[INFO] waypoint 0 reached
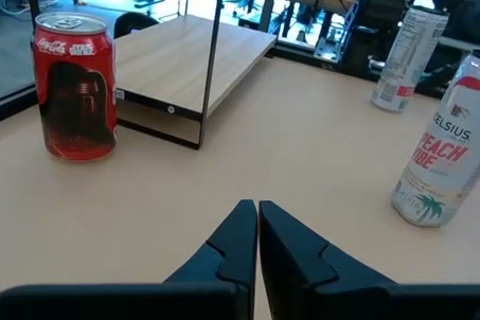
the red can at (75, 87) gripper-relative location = left 13.0cm, up 1.4cm and forward 17.8cm
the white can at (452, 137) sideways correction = right 16.8cm
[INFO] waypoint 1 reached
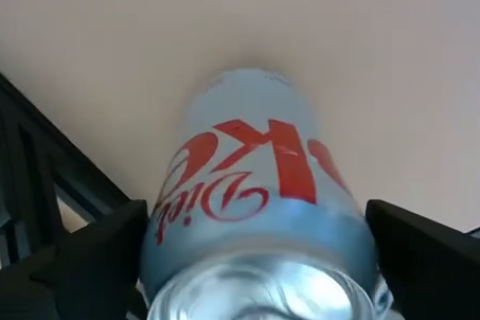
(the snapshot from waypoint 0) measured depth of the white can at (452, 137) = 26.7cm
